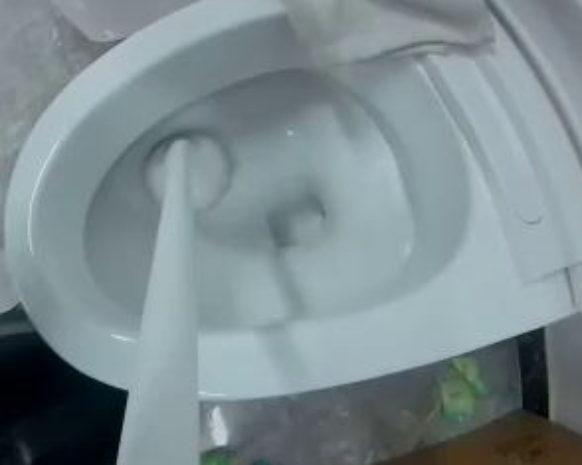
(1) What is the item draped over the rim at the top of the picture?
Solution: It looks like a pale, off-white cloth.
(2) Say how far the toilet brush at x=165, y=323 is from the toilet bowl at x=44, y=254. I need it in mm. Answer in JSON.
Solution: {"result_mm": 197}
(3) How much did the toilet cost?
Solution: The photo can't tell you what the toilet cost.
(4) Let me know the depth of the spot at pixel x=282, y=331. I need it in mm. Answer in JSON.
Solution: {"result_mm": 208}
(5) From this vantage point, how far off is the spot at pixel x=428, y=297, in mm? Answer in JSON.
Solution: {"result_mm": 226}
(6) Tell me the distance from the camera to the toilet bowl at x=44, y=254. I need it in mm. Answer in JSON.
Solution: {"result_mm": 203}
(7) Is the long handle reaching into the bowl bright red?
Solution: No, the long handle is white, not bright red.
